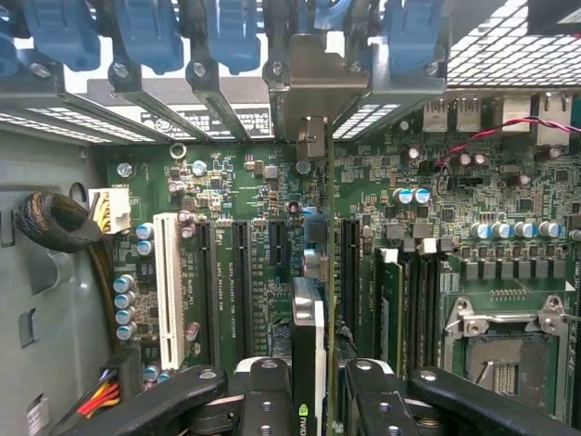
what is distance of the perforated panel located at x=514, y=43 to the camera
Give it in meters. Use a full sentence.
The perforated panel located at x=514, y=43 appears at a camera distance of 0.116 meters.
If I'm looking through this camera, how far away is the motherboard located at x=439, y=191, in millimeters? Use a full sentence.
From where the picture was taken, the motherboard located at x=439, y=191 is about 208 millimeters away.
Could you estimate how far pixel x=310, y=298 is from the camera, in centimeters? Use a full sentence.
In camera coordinates, pixel x=310, y=298 has a depth of 14.3 centimeters.
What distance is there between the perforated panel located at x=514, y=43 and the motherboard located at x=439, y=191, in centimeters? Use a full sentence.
In the real scene, the perforated panel located at x=514, y=43 and the motherboard located at x=439, y=191 are separated by 10.2 centimeters, point to point.
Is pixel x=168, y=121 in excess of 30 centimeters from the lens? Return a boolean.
False
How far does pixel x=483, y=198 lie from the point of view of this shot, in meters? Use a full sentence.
Pixel x=483, y=198 has a depth from the camera of 0.210 meters.
